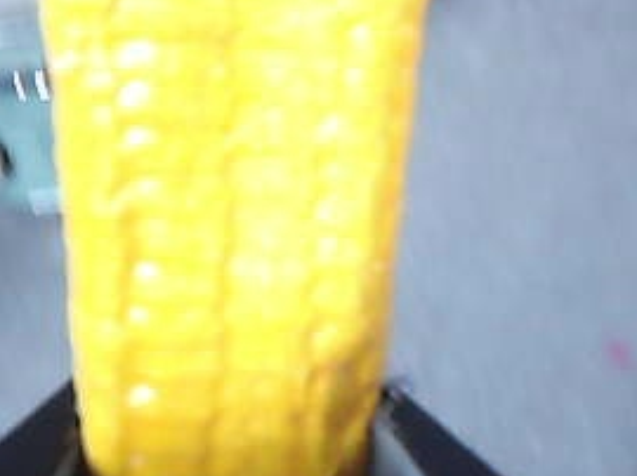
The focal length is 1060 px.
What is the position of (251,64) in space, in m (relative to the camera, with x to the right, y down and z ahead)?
(-0.006, -0.015, 0.090)

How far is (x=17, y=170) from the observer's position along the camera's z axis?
1.262ft

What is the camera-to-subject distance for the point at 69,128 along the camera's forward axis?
9.4cm

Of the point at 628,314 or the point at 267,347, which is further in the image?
the point at 628,314

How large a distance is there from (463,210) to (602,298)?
0.207 feet

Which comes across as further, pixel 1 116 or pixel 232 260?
pixel 1 116

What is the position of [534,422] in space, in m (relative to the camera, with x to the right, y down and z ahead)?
(0.078, 0.067, 0.397)

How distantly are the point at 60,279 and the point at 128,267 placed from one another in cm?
35.5

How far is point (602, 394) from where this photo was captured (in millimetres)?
400

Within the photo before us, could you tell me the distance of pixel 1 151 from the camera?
1.220ft

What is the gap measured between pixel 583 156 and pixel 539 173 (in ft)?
0.064

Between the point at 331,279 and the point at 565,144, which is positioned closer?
the point at 331,279

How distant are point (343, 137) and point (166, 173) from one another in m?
0.016

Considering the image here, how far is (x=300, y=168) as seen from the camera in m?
0.094

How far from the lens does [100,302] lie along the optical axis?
97mm

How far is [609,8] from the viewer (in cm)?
47.4

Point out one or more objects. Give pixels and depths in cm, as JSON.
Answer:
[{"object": "corn", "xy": [230, 104], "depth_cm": 9.1}]

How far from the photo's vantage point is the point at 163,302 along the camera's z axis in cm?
9.6
